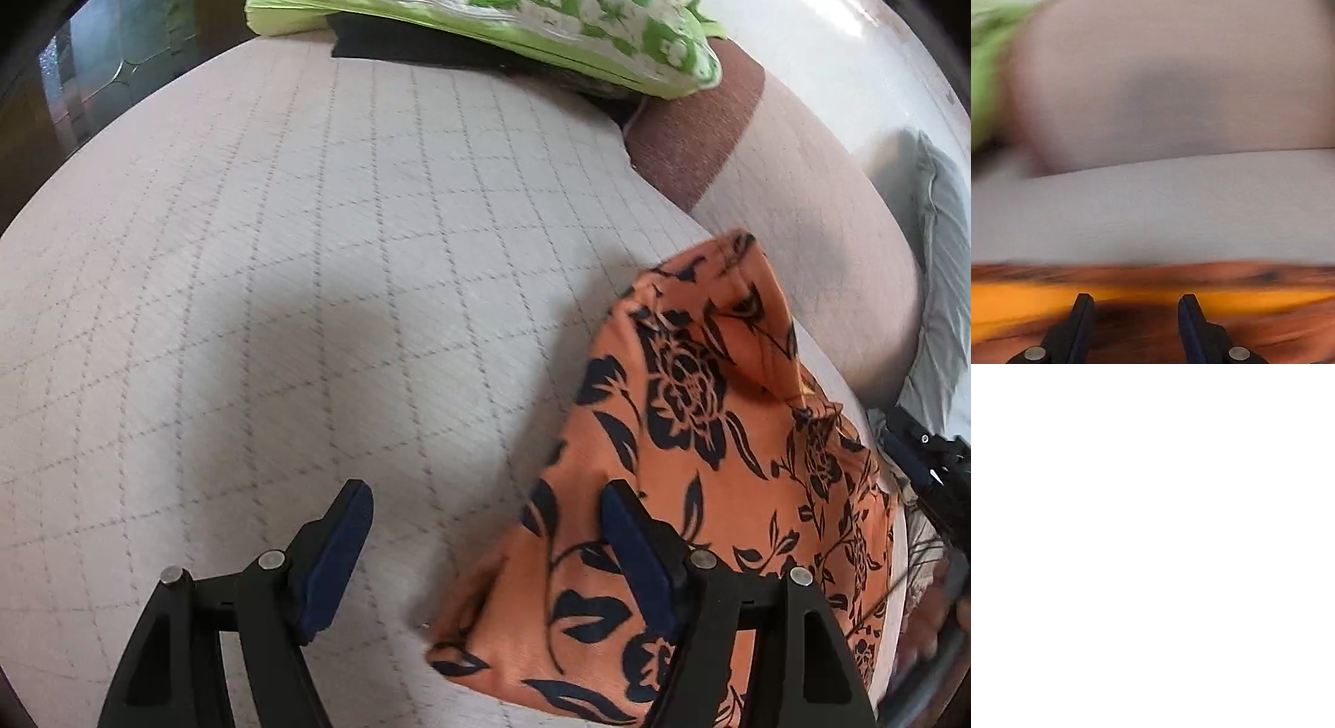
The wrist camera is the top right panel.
I'd like the distance from the camera to the point at [1176, 257]. Answer in a sentence.
It's 0.222 metres away.
Roughly how far is the point at [999, 211] from the point at [1040, 226] in the actual scene? Answer in a sentence.
The distance is about 0.086 metres.
Find the distance between the point at [1040, 226] and the camera. Answer in a sentence.
It's 0.290 metres away.
Can you tell how much farther the camera is from the point at [999, 211] than from the point at [1177, 19]? Tell me briefly.
About 0.087 metres.
how much further back is the point at [993, 228] compared to the point at [1133, 248]
Answer in a sentence.
It's 0.068 metres deeper.
I want to know how far the point at [1133, 248] is from the point at [1078, 209]. Tell me briefly.
Somewhere around 0.089 metres.
distance from camera to the point at [1078, 209]? Tell me briefly.
Maybe 0.294 metres.
Please estimate how far the point at [1177, 19] lies from the point at [1176, 257]. Answer in a sentence.
That's roughly 0.223 metres.
